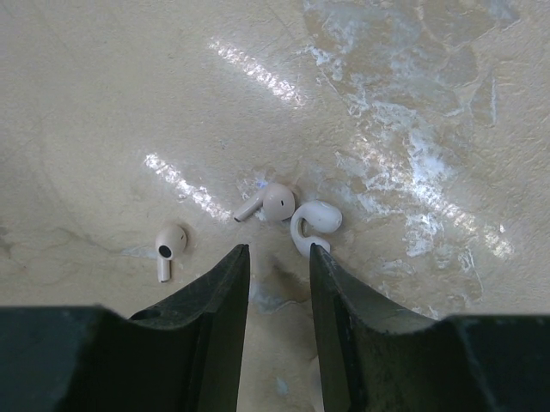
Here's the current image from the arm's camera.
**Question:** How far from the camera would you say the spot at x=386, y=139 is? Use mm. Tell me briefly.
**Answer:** The camera is 155 mm from the spot at x=386, y=139.

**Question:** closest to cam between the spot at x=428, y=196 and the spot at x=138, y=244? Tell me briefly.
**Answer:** The spot at x=428, y=196 is closer.

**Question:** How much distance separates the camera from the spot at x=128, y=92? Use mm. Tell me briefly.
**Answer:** 174 mm, roughly.

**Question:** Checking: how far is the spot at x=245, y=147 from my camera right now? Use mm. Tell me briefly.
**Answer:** Roughly 166 mm.

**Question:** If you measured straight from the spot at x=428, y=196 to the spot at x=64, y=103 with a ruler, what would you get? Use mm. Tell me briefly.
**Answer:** Just about 193 mm.

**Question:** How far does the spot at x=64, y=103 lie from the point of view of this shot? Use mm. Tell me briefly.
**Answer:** 181 mm, roughly.

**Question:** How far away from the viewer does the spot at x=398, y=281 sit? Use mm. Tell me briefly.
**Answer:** 159 mm.

